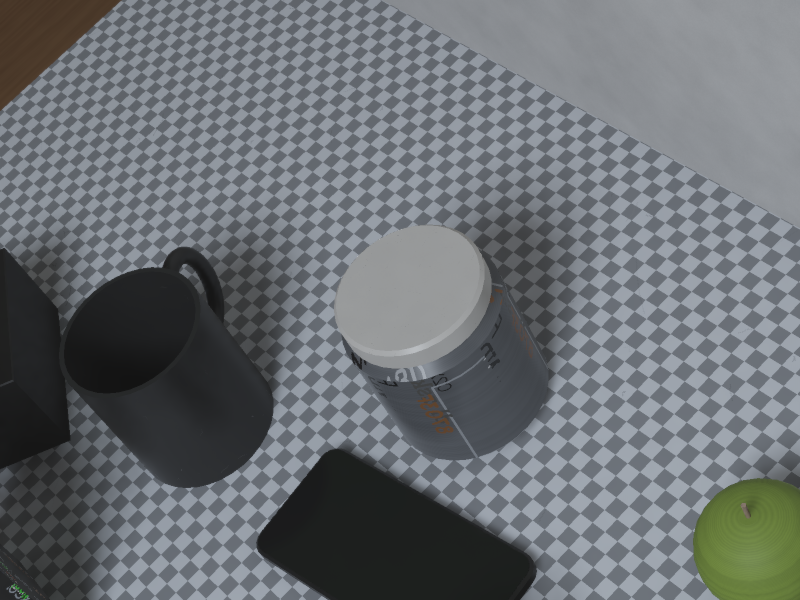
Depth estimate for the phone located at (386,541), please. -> about 38.0 inches
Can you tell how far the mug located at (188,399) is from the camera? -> about 39.0 inches
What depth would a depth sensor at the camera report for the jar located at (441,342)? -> about 35.8 inches
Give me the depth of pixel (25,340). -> about 43.1 inches
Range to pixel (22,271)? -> about 44.7 inches
